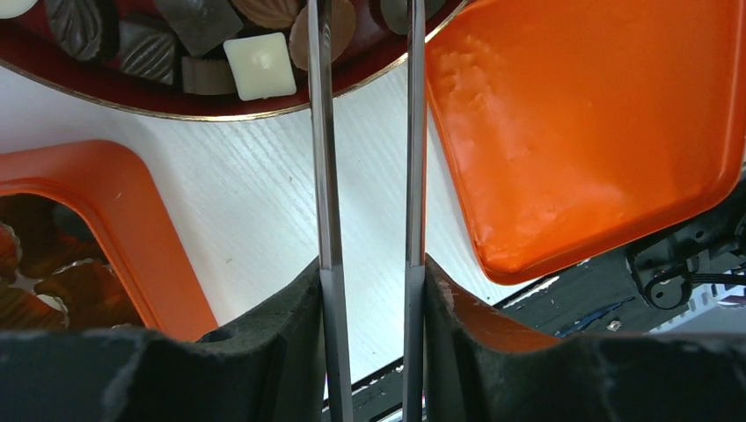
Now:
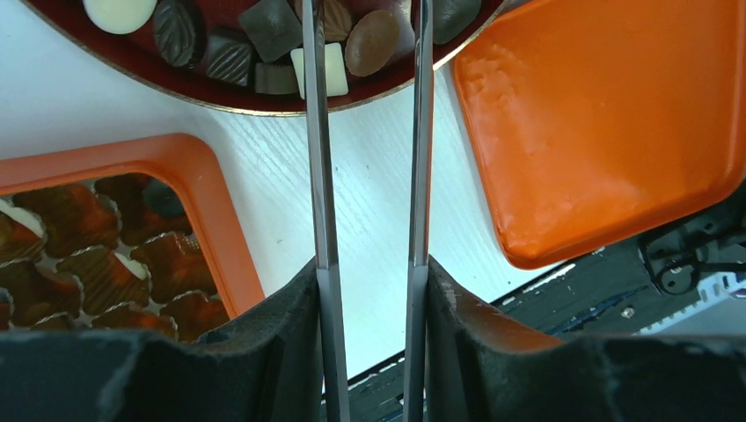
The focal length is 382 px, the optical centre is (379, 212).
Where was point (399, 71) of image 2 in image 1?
[356, 67]
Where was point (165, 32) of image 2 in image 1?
[62, 16]
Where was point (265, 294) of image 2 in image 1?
[216, 318]
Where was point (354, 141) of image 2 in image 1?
[309, 148]
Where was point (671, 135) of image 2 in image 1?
[663, 138]
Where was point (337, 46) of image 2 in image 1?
[279, 36]
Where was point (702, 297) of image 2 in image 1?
[690, 307]
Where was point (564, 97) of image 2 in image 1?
[547, 95]
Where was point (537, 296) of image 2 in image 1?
[519, 311]
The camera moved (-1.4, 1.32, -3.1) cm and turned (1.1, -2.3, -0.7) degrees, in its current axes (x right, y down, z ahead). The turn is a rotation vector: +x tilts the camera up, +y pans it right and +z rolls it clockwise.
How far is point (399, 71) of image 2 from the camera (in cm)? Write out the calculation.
Match in image 1: (356, 67)
Lens distortion: small
Corrected for the turn = (356, 67) rotated by (-1.1, 2.3, 0.7) degrees = (373, 75)
Disparity in x = 373 - 399 = -26 px
Pixels from centre = 373 - 379 = -6 px
Depth = (focal length * move right - pixels from centre * move ahead) / disparity = (382 * (-1.4) - (-6) * (-3.1)) / (-26) = (-534.8 - 18.6) / (-26) = -553.4 / (-26) = 21.3 cm
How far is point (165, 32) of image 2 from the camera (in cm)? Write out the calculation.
Match in image 1: (62, 16)
Lens distortion: small
Corrected for the turn = (62, 16) rotated by (-1.1, 2.3, 0.7) degrees = (92, 27)
Disparity in x = 92 - 165 = -73 px
Pixels from centre = 92 - 379 = -287 px
Depth = (focal length * move right - pixels from centre * move ahead) / disparity = (382 * (-1.4) - (-287) * (-3.1)) / (-73) = (-534.8 - 889.7) / (-73) = -1424.5 / (-73) = 19.5 cm
